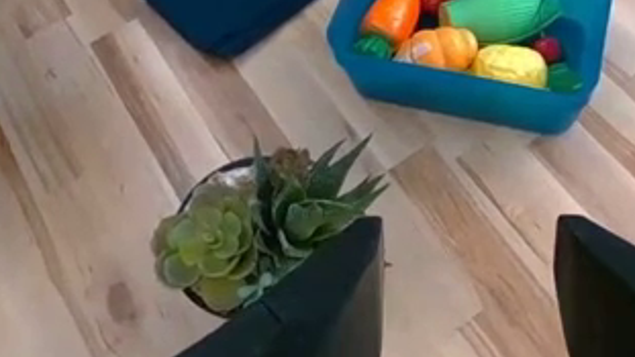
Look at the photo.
> Please report the distance between the lens and pixel (x=544, y=82). (Unit: cm)
44
> nearer the camera? pixel (x=137, y=182) or pixel (x=548, y=260)
pixel (x=548, y=260)
> Estimate how far from the lens pixel (x=7, y=202) is. (Unit: cm)
53
> Quick one: depth of pixel (x=429, y=233), in cm?
45
> Compute the depth of pixel (x=188, y=123) in camera coordinates. (Unit: cm)
53
